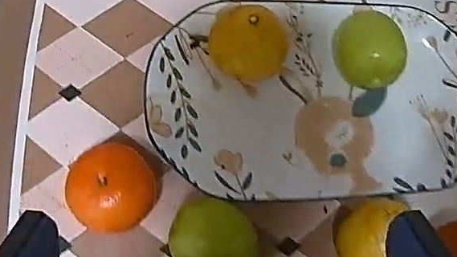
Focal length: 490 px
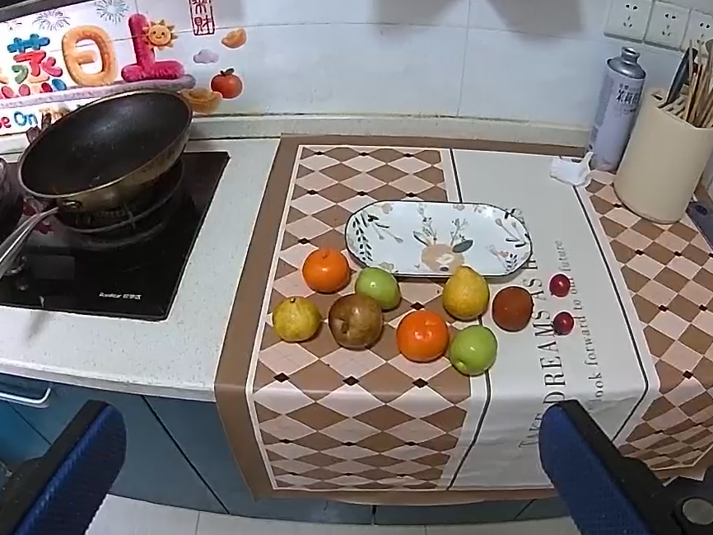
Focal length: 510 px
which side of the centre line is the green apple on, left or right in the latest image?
right
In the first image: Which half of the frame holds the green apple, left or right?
right
